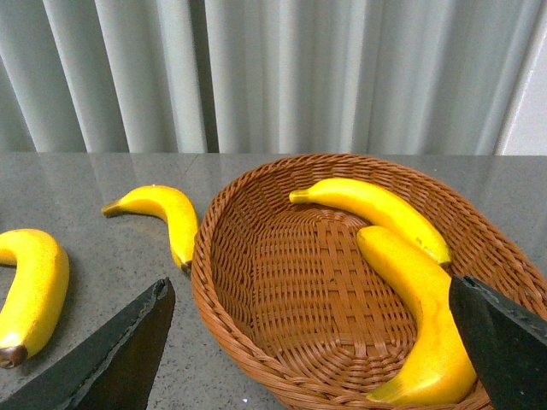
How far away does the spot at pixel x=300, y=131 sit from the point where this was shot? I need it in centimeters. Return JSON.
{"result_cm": 64.0}
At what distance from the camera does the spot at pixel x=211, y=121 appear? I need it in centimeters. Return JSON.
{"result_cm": 63.4}
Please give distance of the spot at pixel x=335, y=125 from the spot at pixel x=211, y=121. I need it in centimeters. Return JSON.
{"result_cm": 23.3}
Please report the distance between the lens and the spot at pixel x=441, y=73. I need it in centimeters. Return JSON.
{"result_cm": 58.1}
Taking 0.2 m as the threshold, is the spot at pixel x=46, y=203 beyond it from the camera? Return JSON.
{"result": true}
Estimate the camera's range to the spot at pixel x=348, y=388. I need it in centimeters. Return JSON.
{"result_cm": 22.7}
